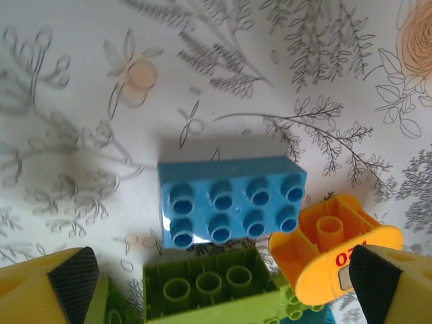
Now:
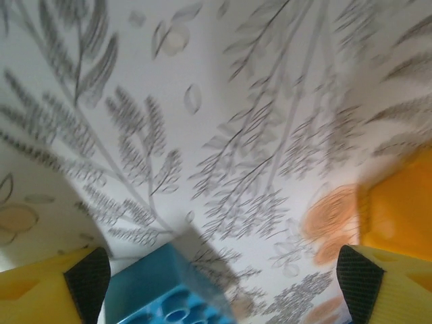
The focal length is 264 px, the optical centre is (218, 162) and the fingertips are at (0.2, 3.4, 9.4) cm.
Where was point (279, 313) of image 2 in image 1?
[418, 198]
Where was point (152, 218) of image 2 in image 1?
[242, 62]
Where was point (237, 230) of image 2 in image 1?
[326, 70]
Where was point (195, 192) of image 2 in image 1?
[270, 23]
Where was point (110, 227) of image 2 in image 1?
[210, 78]
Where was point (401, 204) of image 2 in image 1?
out of view
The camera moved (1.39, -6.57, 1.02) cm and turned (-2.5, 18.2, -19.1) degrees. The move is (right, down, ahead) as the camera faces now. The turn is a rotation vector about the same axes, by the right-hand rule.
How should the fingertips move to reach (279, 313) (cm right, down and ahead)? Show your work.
In image 1: (418, 198)
Lens distortion: small
Without the rotation = (418, 198) rotated by (2.5, -18.2, 19.1) degrees = (292, 223)
Parallax in y = 223 - 313 = -90 px
Pixels from centre = 223 - 162 = 61 px
Depth = (focal length * move down - pixels from centre * move ahead) / parallax = (264 * (-6.57) - 61 * 1.02) / (-90) = (-1734.48 - 62.22) / (-90) = -1796.7 / (-90) = 20.0 cm
Right of the camera = (x - centre x) * depth / focal length = (279 - 218) * 20.0 / 264 = 4.6 cm
Down from the camera = (y - centre y) * depth / focal length = (313 - 162) * 20.0 / 264 = 11.4 cm
From the fingertips = (right, down, depth) - fingertips = (4.6, 11.4, 20.0) - (0.2, 3.4, 9.4) = (4.4, 8.0, 10.6) cm
Between the fingers? no
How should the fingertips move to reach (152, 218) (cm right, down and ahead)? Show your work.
In image 1: (242, 62)
Lens distortion: small
Without the rotation = (242, 62) rotated by (2.5, -18.2, 19.1) degrees = (193, 48)
Parallax in y = 48 - 218 = -170 px
Pixels from centre = 48 - 162 = -114 px
Depth = (focal length * move down - pixels from centre * move ahead) / parallax = (264 * (-6.57) - (-114) * 1.02) / (-170) = (-1734.48 - (-116.28)) / (-170) = -1618.2 / (-170) = 9.5 cm
Right of the camera = (x - centre x) * depth / focal length = (152 - 218) * 9.5 / 264 = -2.4 cm
Down from the camera = (y - centre y) * depth / focal length = (218 - 162) * 9.5 / 264 = 2.0 cm
From the fingertips = (right, down, depth) - fingertips = (-2.4, 2.0, 9.5) - (0.2, 3.4, 9.4) = (-2.6, -1.4, 0.1) cm
Between the fingers? maybe
